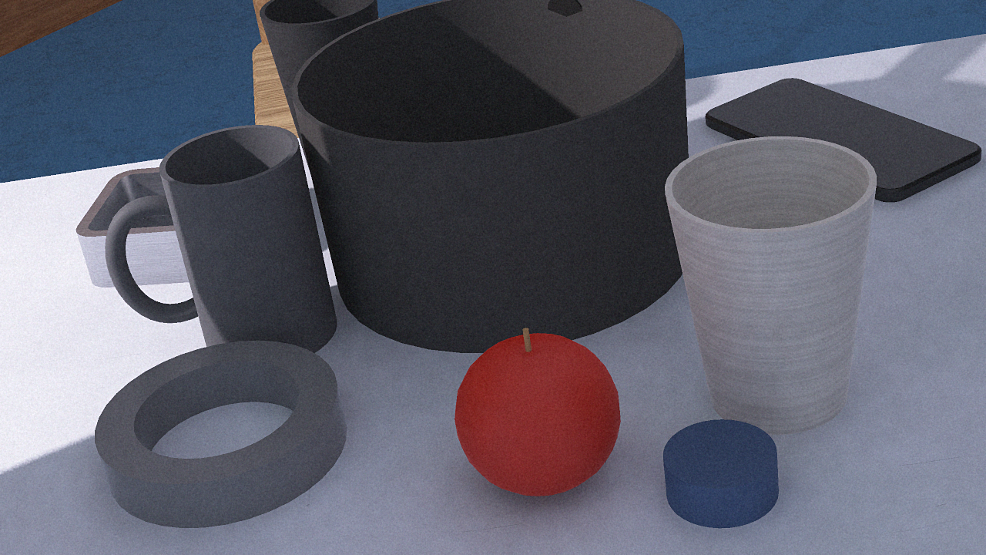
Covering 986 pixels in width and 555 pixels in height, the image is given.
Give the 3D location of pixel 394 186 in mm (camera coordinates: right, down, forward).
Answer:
(-46, -42, 699)

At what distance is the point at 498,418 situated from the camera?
1.970ft

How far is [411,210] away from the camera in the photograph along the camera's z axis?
2.305ft

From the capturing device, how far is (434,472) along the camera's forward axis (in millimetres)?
658

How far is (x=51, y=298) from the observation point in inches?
33.22

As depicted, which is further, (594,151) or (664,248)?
(664,248)

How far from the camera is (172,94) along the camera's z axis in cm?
333.9

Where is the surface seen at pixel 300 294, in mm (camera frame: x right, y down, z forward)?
(-95, 9, 739)

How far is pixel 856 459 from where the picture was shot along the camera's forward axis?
2.061 feet

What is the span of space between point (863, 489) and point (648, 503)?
8.8cm

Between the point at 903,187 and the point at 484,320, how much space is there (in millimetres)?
251

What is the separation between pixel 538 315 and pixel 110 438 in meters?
0.208

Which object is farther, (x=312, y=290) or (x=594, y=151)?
(x=312, y=290)

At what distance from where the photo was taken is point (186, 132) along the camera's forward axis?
3141mm

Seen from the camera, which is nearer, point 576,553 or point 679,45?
point 576,553

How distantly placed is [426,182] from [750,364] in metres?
0.172

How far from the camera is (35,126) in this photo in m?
3.282
